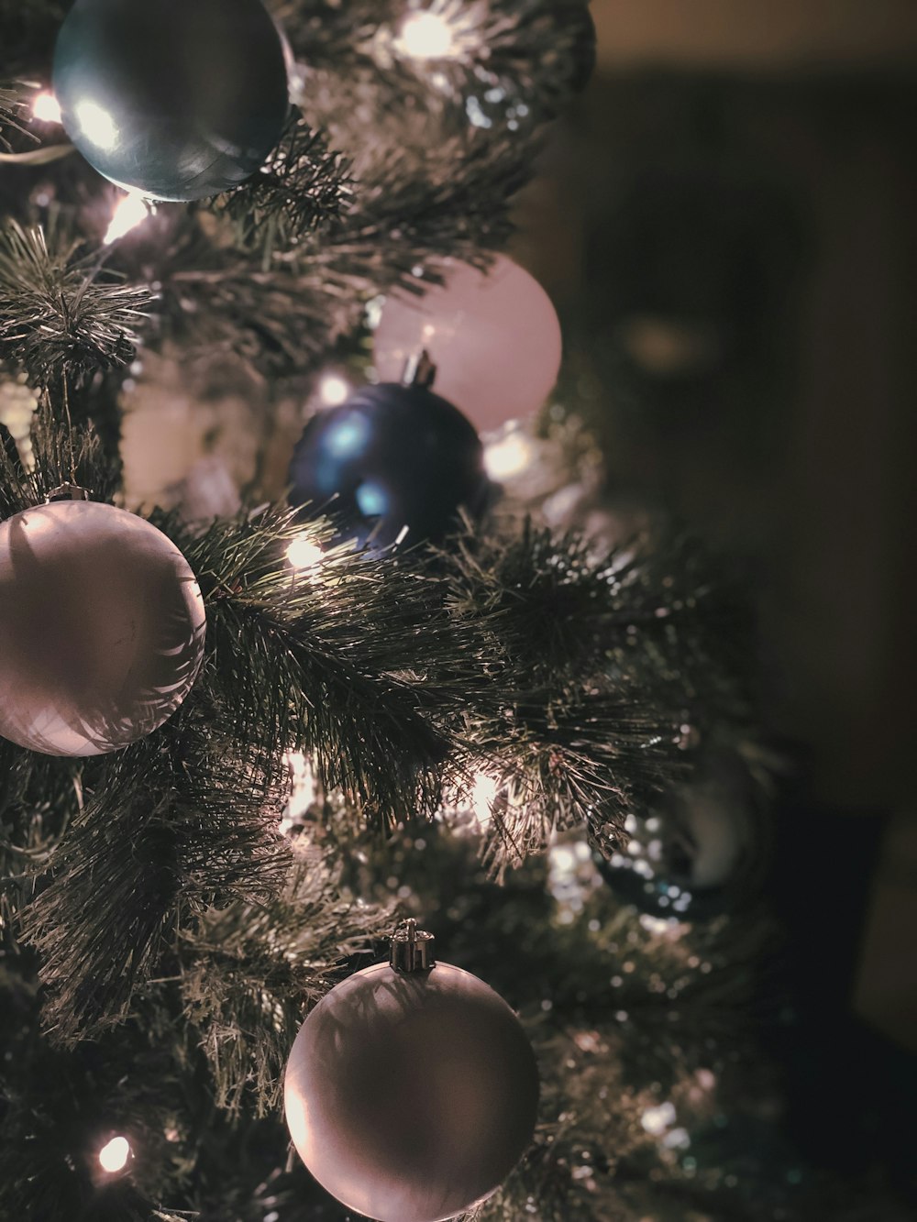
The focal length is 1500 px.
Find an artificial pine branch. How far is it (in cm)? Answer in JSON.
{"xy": [152, 870], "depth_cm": 36.3}
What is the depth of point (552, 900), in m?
0.567
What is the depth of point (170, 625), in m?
0.356
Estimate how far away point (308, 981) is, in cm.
40.3
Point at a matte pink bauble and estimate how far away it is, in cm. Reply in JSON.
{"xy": [479, 341], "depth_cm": 51.4}
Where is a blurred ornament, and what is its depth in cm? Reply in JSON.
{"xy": [391, 465], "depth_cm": 45.3}
